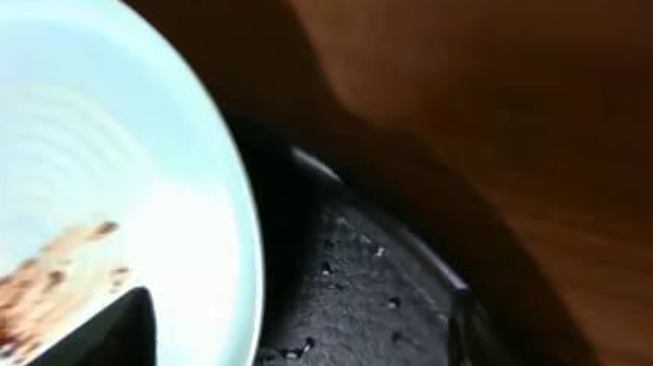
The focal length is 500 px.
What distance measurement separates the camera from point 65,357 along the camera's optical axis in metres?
0.067

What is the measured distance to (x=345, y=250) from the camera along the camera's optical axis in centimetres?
16.2

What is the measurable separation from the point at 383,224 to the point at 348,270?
0.021 metres

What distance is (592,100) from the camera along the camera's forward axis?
0.522ft

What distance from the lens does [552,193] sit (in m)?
0.159

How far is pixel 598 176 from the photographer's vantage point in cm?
15.7

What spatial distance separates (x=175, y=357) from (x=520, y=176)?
5.14 inches

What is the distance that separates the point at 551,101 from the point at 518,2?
0.036 metres

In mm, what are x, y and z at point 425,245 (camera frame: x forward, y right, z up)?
(149, 29, -18)

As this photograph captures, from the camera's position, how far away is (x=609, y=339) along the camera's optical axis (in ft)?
0.498

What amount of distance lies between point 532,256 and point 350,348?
6.3cm

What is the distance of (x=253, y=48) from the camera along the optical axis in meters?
0.185

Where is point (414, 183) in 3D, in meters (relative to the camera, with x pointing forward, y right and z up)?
(0.168, 0.029, 0.000)

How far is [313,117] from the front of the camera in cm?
17.8

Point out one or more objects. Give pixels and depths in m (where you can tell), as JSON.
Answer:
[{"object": "plate", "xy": [26, 169]}, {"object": "wet tray", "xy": [377, 323], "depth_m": 0.159}]
